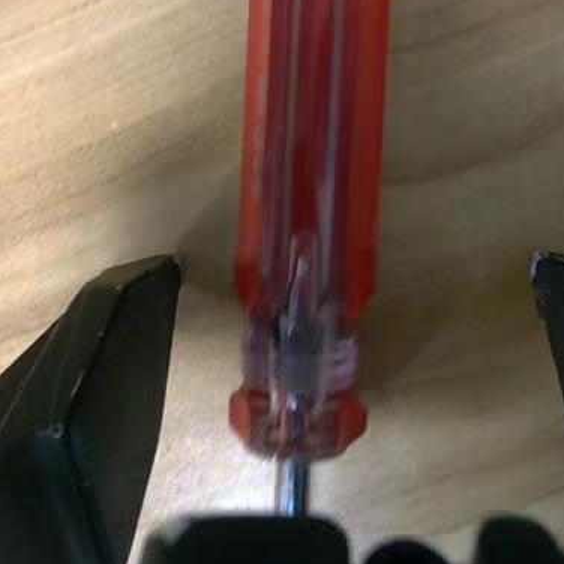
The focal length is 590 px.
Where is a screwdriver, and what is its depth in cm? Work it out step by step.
Pixel: (318, 15)
Endpoints: (240, 208), (377, 215)
Size in pixels = sqrt((377 - 240)**2 + (215 - 208)**2) = 137 px
True size ~ 2.2 cm
Depth = focal length * true size / size in pixels = 590 * 2.2 / 137 = 9.5 cm
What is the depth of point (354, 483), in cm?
10.8
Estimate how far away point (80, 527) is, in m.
0.065
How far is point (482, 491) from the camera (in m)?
0.106
